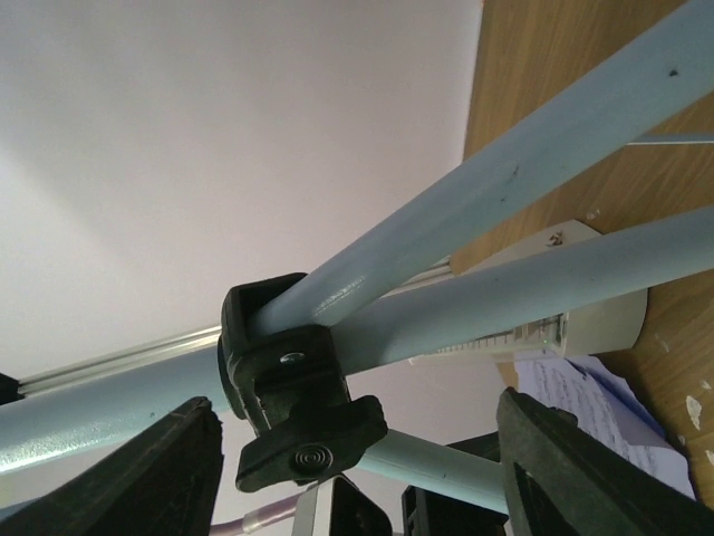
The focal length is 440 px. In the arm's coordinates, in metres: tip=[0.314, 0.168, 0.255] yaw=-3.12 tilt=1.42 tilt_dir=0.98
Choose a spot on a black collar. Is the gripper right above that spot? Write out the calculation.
Black collar: at (297, 391)
Where the gripper would land: (360, 419)
Gap right in the image ≈ -0.008 m
Gap up in the image ≈ -0.012 m (as if seen from straight overhead; perspective puts the point's pixel above the landing spot)
Image right, in the arm's axes = (cos(yaw), sin(yaw)) = (cos(-3.12), sin(-3.12)) = (-1.000, -0.022)
Image up, in the arm's axes = (-sin(yaw), cos(yaw)) = (0.022, -1.000)
Move = gap right × image right + gap up × image up = -0.008 × (-1.000, -0.022) + (-0.012) × (0.022, -1.000) = (0.008, 0.012) m
New position = tip + move = (0.314, 0.168) + (0.008, 0.012) = (0.322, 0.180) m
Distance to move = √(0.008² + 0.012²) = 0.014 m
Lined up (within 0.02 m)? 0.014 < 0.02, so yes
